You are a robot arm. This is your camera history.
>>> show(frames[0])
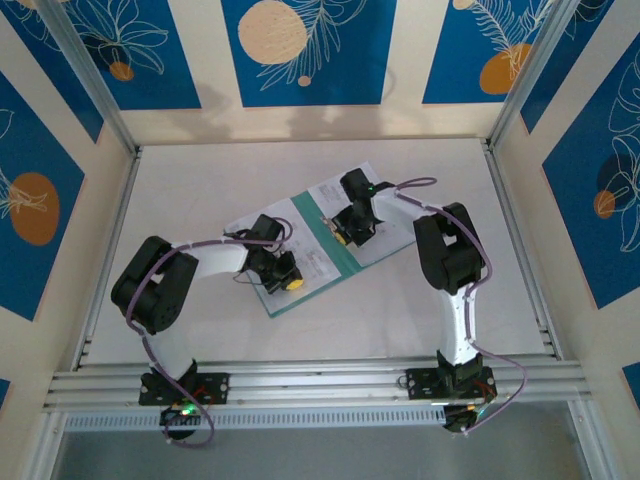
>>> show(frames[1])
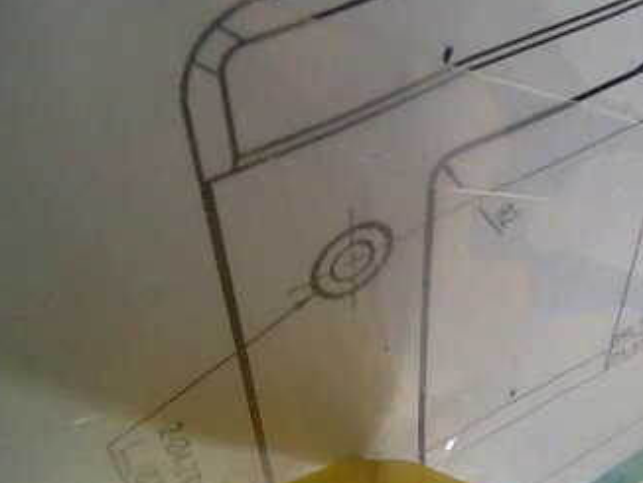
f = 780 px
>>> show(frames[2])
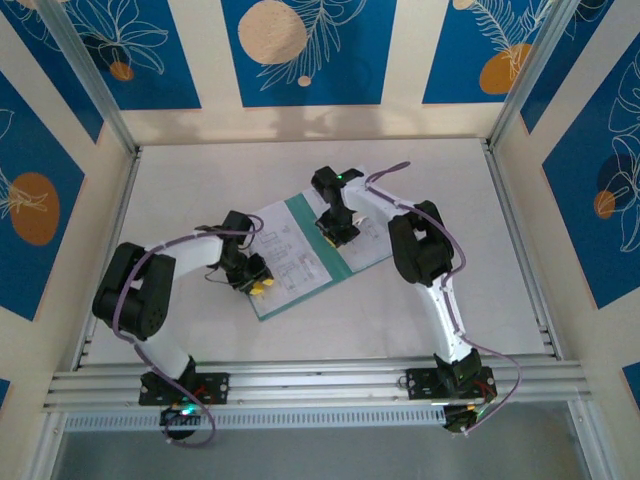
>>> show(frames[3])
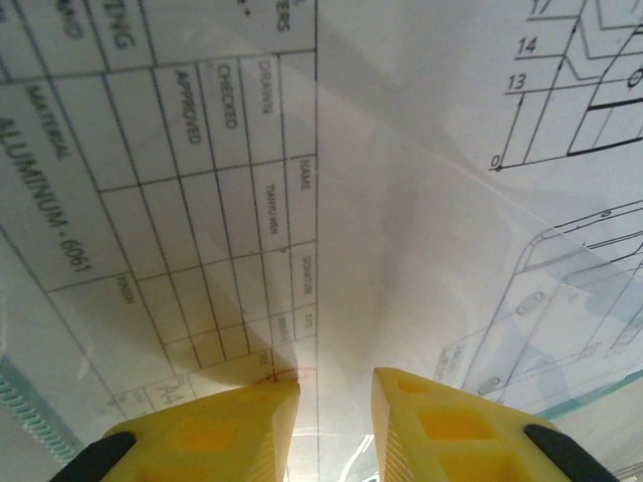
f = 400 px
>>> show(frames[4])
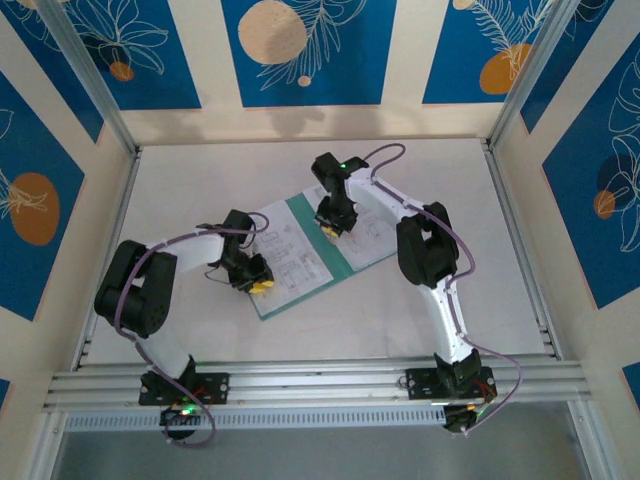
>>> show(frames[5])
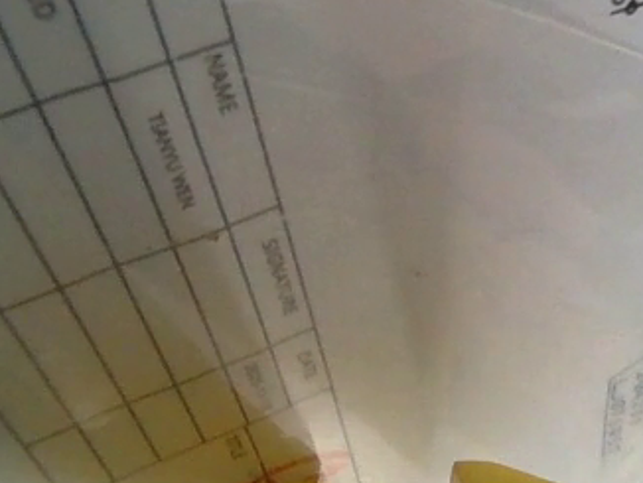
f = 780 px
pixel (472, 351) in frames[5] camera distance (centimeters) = 11
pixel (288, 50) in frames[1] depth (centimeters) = 6
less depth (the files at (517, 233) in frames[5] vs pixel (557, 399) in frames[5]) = files at (517, 233) in frames[5]
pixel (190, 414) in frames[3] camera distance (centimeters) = 7
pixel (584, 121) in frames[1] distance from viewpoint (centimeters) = 8
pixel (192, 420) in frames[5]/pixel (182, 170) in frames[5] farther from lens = pixel (192, 420) in frames[5]
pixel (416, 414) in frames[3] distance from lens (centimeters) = 7
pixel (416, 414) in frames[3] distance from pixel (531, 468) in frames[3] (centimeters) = 2
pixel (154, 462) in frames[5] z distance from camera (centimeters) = 10
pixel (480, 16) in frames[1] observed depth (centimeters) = 7
